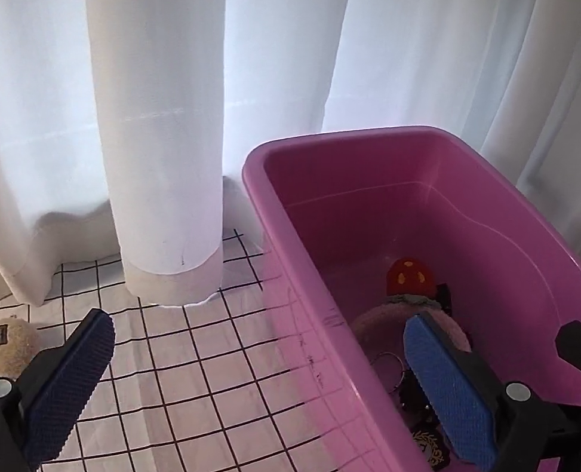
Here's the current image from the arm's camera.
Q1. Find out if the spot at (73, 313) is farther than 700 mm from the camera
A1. nope

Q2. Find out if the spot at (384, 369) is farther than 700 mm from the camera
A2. nope

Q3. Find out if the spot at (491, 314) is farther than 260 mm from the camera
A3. yep

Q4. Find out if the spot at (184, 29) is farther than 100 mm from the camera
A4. yep

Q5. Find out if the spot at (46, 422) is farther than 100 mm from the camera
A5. nope

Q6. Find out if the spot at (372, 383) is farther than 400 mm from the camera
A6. nope

